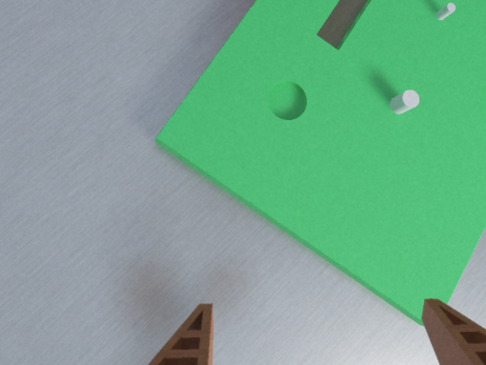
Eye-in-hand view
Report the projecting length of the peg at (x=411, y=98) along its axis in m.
0.016 meters
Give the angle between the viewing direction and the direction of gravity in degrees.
13°
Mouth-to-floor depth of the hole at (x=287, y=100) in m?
0.006 meters
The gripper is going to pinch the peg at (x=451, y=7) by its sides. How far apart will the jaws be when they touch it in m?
0.006 meters
